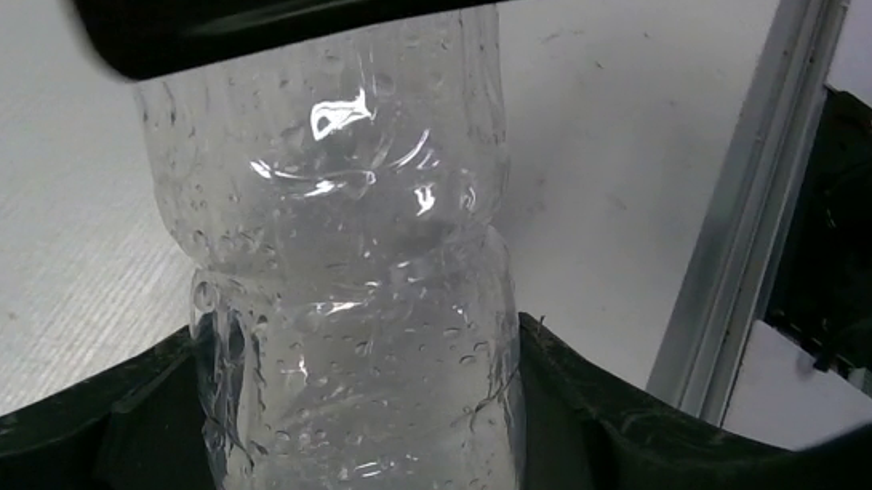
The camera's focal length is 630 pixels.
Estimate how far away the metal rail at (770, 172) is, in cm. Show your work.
Real size ~ 5.2 cm
Endpoints: (726, 157), (800, 183)
Size in the image = sqrt((800 - 726)**2 + (183 - 157)**2) = 78 px
Depth = focal length * real size / size in the image = 630 * 5.2 / 78 = 42.0 cm
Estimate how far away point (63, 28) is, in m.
0.31
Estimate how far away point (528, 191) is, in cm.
36.1
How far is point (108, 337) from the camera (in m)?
0.28
